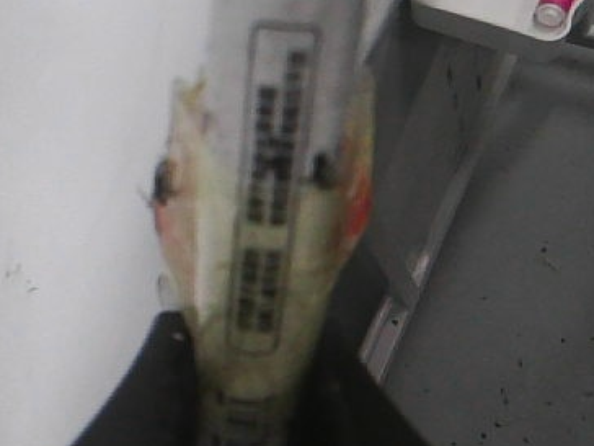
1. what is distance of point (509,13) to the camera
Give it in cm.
41.2 cm
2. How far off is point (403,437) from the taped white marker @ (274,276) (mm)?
21 mm
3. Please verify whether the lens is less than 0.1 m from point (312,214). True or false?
True
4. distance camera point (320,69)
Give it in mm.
69 mm
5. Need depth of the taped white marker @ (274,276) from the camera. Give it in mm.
83 mm
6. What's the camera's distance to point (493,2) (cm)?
41.7 cm
